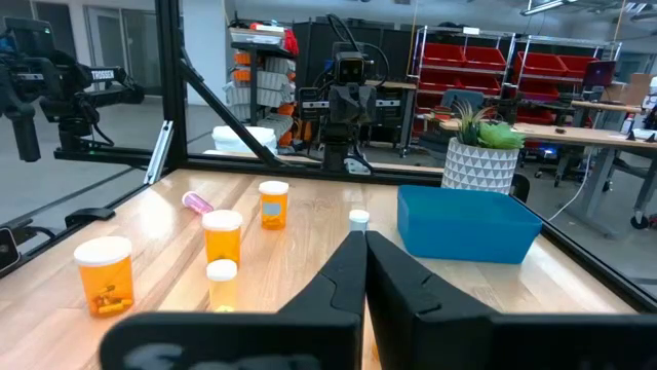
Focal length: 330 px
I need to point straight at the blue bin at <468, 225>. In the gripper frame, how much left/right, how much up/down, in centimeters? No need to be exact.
right by 17 / down by 15
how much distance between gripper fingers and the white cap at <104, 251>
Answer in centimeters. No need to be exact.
30
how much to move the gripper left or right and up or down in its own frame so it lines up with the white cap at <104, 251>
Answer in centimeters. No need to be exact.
left by 22 / down by 11
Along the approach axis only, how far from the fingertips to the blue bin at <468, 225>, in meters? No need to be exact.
0.30
